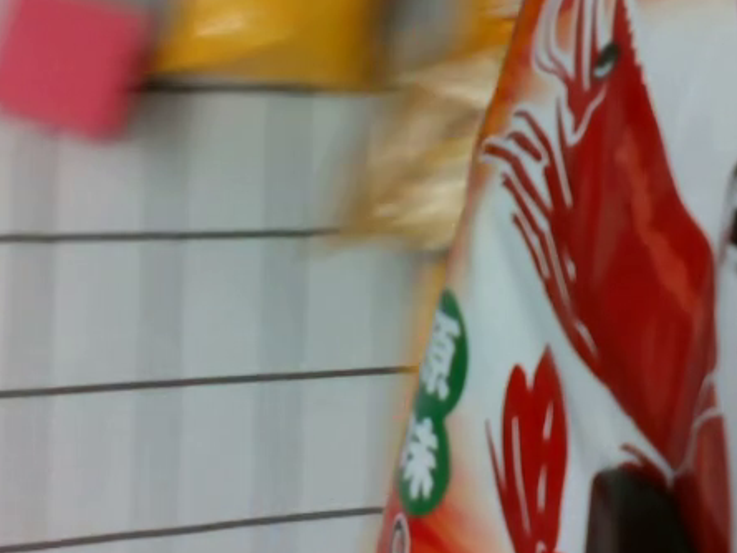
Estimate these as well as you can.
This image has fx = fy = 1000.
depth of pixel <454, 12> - 0.35 m
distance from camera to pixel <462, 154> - 0.35 m
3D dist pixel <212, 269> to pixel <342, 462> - 0.08 m
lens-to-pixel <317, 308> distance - 0.35 m
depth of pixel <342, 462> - 0.35 m
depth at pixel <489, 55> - 0.35 m
